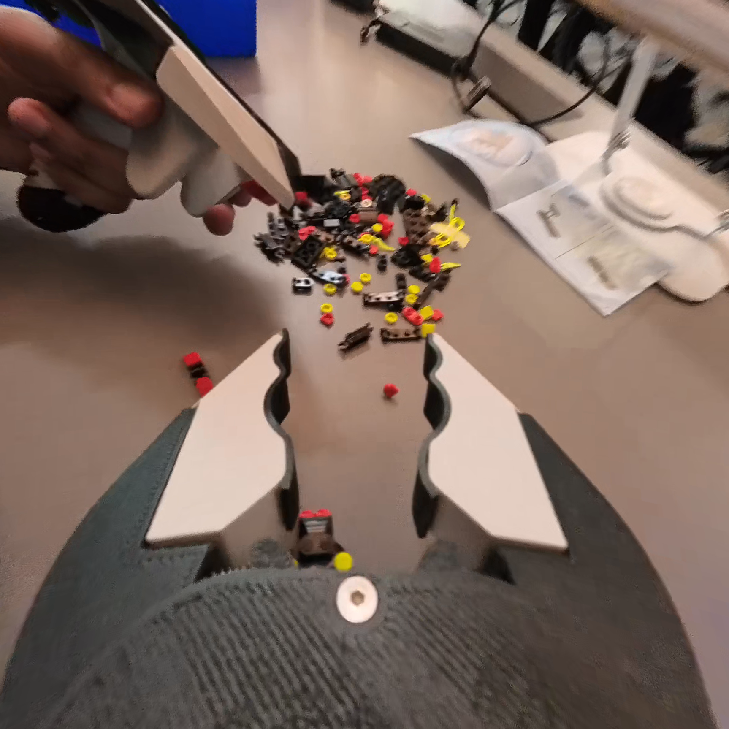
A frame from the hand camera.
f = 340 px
From the lens, the surface at (705, 7) is about 21.3 cm away.
Relative to the camera, the surface at (606, 21) sits at a depth of 157.3 cm.
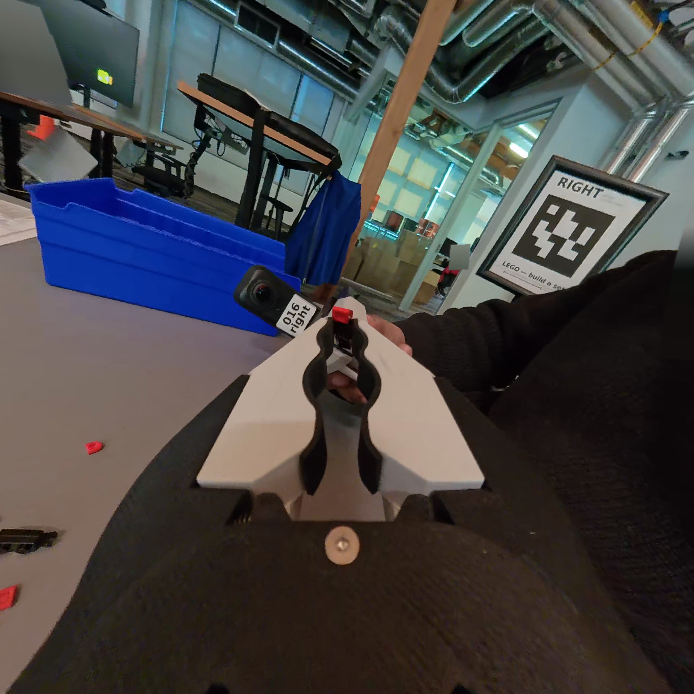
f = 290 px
From the lens, the surface at (299, 41) is about 447.8 cm away.
Relative to the camera, the surface at (617, 94) sits at a depth of 218.9 cm.
